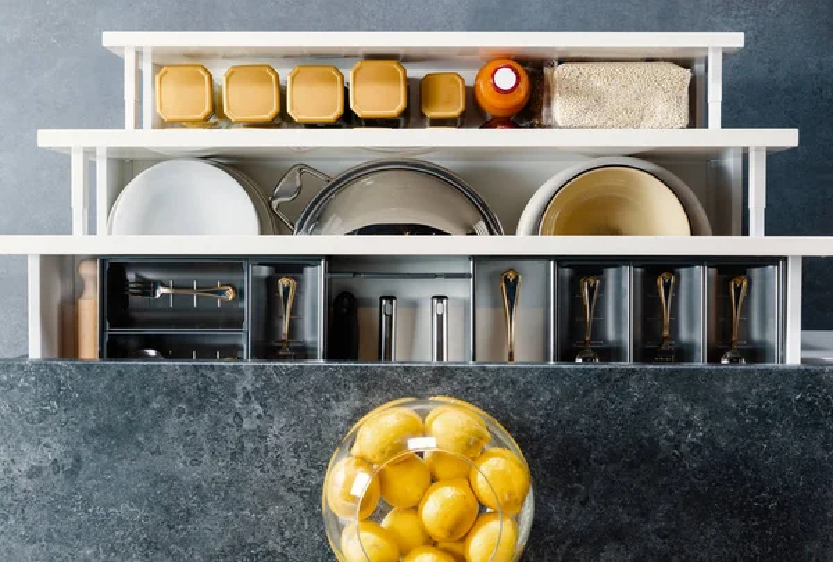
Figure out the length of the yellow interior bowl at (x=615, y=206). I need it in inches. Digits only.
7.8
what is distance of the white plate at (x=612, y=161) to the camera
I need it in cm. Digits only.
171.5
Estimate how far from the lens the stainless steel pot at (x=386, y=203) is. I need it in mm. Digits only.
1718
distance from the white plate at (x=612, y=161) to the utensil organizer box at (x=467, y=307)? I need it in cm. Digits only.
31.2
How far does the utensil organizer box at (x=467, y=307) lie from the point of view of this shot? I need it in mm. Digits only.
1794
